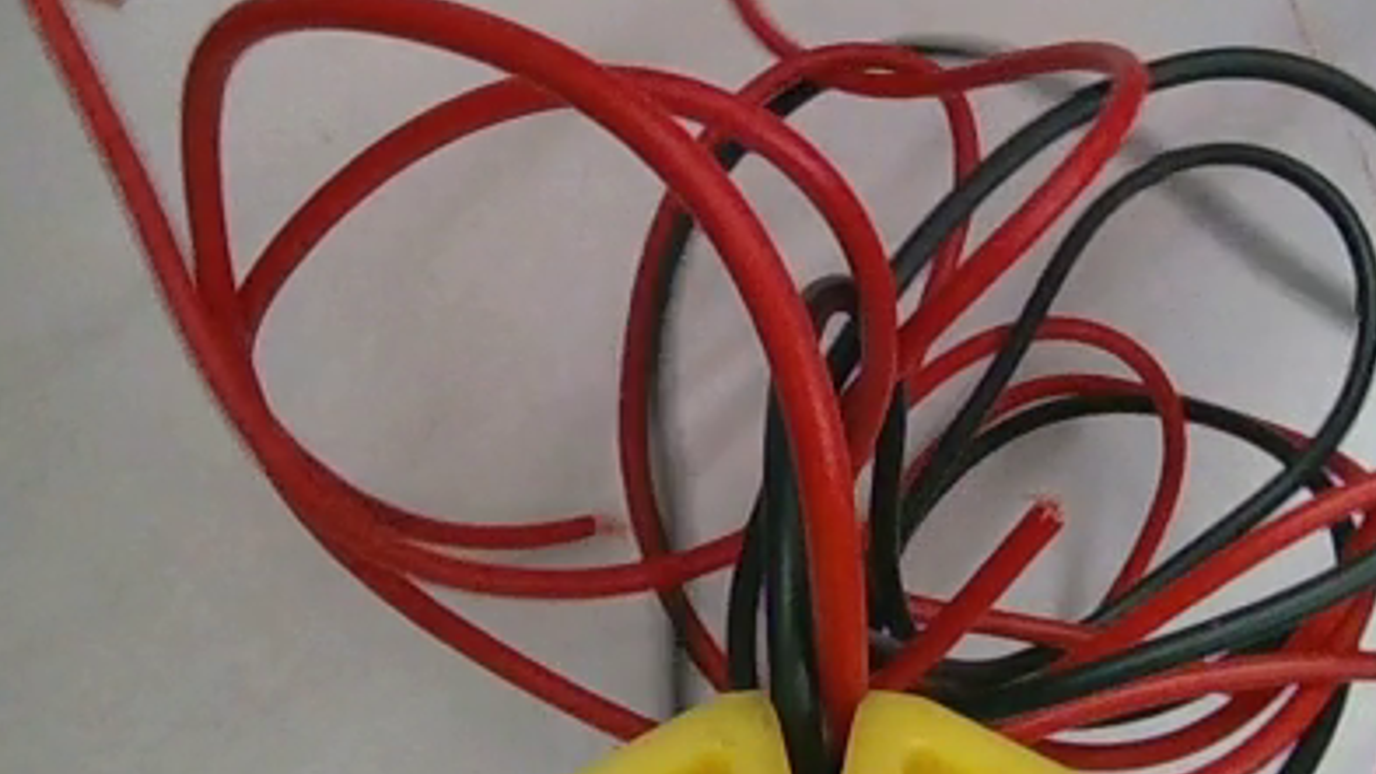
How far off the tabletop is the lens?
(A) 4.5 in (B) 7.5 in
B
